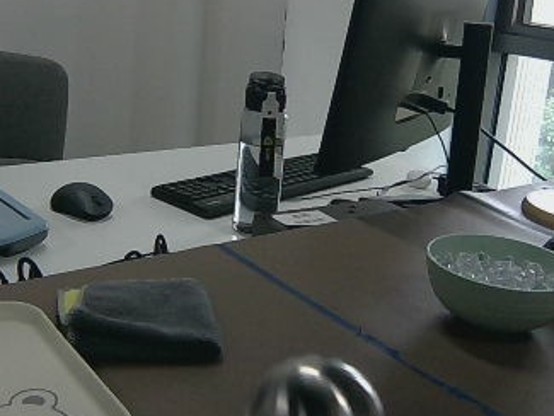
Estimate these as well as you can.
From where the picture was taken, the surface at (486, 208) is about 106.0 cm away.
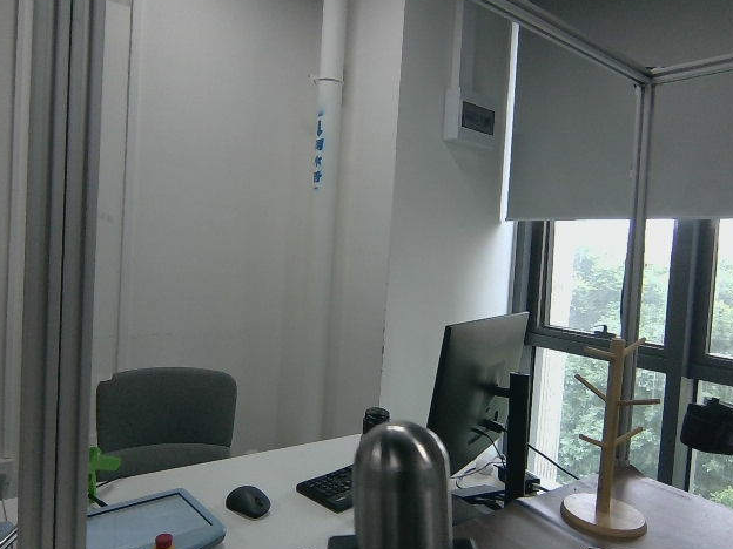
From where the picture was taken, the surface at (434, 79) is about 250.6 cm away.
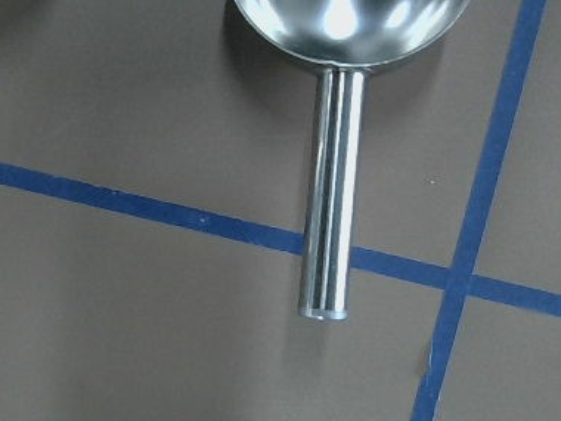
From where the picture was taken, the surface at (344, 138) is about 25.6 cm away.
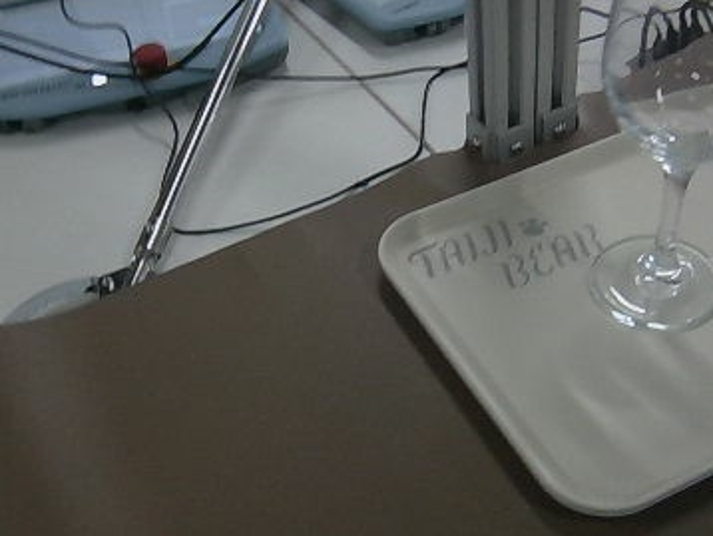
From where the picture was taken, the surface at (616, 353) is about 47.5 cm away.
